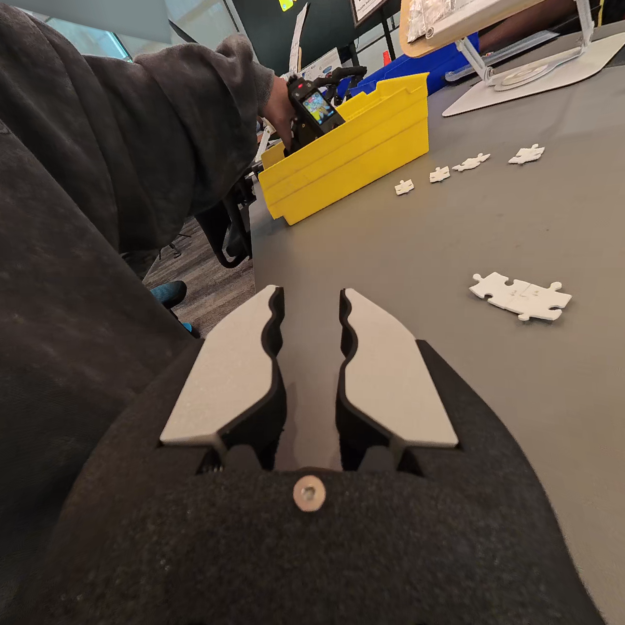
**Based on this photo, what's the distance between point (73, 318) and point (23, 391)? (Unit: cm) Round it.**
Close to 7 centimeters.

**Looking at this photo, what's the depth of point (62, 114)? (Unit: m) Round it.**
Point (62, 114) sits about 0.26 meters away.

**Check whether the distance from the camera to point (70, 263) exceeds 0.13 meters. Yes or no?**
Yes.

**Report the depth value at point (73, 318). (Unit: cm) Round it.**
19 centimeters, roughly.

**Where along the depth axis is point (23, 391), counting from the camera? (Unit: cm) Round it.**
It's 14 centimeters away.

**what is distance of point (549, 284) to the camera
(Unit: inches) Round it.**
Its depth is about 7 inches.

